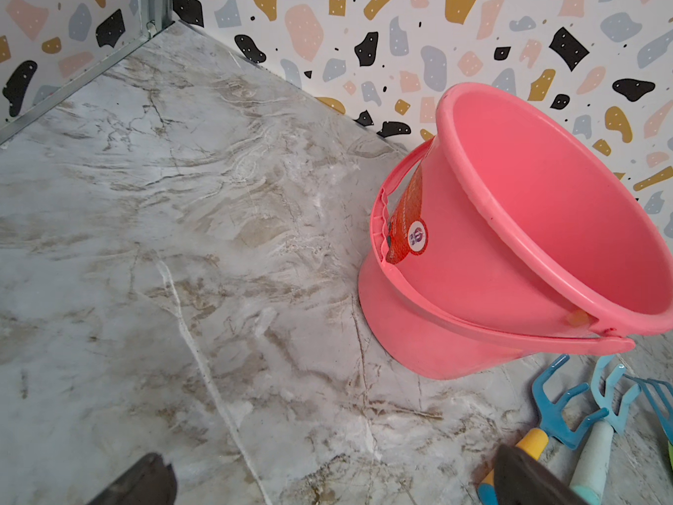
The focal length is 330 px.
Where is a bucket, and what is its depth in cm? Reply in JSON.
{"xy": [519, 258], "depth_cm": 17.8}
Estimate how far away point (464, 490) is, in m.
0.283
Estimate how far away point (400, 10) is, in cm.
43.2
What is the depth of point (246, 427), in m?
0.241
